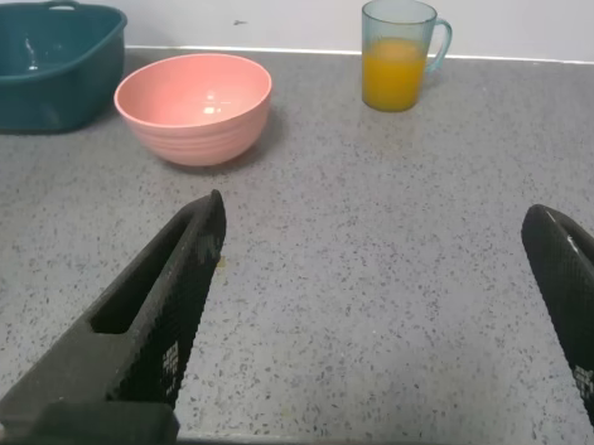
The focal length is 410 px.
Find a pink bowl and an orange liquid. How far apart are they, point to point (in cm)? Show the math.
Pink bowl: at (192, 100), depth ≈ 45.8 cm
Orange liquid: at (394, 58), depth ≈ 45.9 cm
Gap in the image plane ≈ 23.1 cm
Depth gap = 45.9 − 45.8 = 0.1 cm
Distance = √(gap in the image plane² + depth gap²) = √(23.1² + 0.1²) = 23.1 cm
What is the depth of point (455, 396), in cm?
26.3
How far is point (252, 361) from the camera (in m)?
0.28
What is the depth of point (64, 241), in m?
0.35
